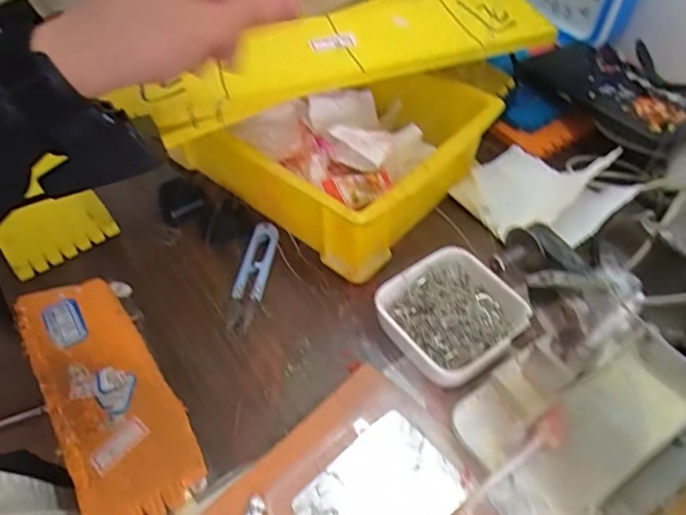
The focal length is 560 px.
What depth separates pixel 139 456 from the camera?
328 mm

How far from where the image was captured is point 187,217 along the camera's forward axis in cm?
45.5

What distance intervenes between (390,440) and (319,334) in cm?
9.0

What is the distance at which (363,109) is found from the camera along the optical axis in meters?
0.510

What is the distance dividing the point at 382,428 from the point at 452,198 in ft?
0.709

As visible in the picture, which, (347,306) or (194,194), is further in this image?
(194,194)

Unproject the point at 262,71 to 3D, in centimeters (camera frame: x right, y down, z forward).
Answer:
(-6.1, -13.9, 42.3)

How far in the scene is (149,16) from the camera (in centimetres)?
26.4

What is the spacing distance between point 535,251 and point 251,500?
0.204m

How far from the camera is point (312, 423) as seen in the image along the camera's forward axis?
34.6 centimetres

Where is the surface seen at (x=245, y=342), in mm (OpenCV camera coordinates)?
(-67, 59, 389)

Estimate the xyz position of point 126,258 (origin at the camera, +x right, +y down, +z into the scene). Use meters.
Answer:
(-0.169, 0.001, 0.441)

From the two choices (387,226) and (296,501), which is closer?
(296,501)

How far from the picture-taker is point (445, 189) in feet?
1.522

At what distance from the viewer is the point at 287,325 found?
15.66 inches

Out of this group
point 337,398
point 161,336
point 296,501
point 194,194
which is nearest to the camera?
point 296,501

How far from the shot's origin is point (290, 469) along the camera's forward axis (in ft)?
1.072

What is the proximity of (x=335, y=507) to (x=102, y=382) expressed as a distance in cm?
16.6

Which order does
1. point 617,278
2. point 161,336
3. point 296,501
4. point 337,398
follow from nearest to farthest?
point 617,278
point 296,501
point 337,398
point 161,336

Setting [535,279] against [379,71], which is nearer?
[535,279]

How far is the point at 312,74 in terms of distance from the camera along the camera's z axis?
43.2cm

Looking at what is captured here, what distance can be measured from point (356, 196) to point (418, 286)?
0.286ft

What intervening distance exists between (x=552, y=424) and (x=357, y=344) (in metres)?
0.134
